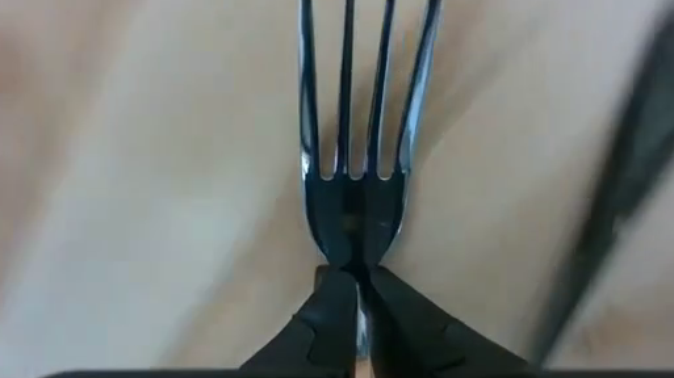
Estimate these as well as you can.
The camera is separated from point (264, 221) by 9.9 cm.
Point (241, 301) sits 10.9 cm from the camera.
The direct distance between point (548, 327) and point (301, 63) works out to 9.5 cm.
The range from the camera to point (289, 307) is 11.0 cm.
